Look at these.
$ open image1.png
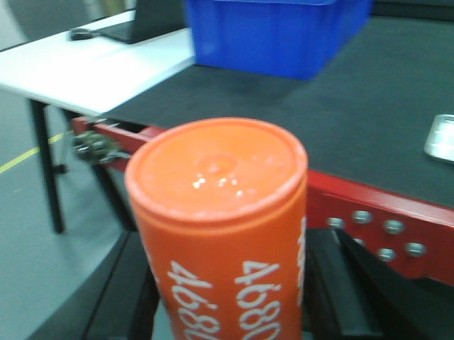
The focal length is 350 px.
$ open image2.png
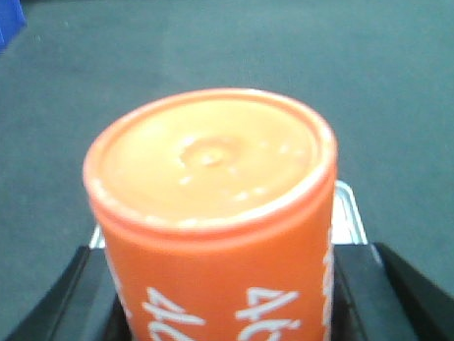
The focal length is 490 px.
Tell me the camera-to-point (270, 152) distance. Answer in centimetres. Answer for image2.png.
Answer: 8 cm.
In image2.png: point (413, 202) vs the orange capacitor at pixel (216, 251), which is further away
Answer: Point (413, 202).
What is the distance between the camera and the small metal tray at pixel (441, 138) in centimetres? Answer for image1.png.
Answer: 57 cm.
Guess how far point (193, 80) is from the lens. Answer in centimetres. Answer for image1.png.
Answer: 84 cm.
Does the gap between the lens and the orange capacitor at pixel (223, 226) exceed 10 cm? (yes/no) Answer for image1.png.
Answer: No.
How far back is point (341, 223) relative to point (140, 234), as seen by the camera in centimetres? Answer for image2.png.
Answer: 36 cm.
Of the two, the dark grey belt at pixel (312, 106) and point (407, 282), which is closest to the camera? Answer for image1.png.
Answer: Point (407, 282).
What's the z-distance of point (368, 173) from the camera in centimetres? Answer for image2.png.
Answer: 50 cm.
